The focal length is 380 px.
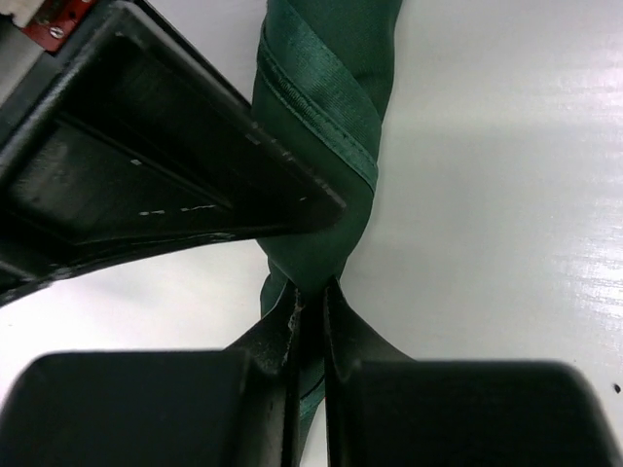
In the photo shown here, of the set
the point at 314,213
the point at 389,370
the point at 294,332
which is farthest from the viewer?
the point at 314,213

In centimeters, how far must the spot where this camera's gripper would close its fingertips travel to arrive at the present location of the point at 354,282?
1.9

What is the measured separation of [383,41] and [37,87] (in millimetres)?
96

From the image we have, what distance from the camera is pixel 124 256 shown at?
0.328 ft

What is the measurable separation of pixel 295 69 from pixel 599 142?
0.294 feet

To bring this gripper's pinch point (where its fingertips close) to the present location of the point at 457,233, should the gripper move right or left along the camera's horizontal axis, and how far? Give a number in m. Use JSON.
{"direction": "right", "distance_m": 0.050}

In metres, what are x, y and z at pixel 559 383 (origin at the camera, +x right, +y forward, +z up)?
(0.021, 0.033, -0.013)

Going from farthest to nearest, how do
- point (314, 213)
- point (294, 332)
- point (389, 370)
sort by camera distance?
point (314, 213)
point (294, 332)
point (389, 370)

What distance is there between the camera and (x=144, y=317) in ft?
0.814

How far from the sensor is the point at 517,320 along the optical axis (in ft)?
0.419

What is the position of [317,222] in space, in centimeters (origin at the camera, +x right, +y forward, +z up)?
(0.0, 12.5, 0.4)

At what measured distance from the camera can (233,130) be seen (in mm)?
97

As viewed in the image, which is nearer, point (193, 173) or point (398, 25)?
point (193, 173)

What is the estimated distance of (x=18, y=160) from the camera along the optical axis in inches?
3.15

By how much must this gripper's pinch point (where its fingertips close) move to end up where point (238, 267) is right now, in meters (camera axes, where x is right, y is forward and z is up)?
(-0.037, 0.042, 0.003)

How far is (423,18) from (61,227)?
123mm

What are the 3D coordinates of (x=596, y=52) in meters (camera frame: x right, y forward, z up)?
(0.076, 0.102, 0.050)

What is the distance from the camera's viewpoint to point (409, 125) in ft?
0.435

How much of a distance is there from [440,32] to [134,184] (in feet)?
0.338

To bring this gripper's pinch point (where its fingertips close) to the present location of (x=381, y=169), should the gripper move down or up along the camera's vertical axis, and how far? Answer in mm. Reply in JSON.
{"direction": "up", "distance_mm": 43}

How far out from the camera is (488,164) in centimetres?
12.2

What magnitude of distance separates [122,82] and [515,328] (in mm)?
135

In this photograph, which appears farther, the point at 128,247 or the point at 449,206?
the point at 449,206

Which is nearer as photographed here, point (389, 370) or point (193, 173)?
point (389, 370)

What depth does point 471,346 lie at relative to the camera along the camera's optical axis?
0.453 feet

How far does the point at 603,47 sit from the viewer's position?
0.101m

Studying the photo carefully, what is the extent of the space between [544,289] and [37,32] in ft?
0.481
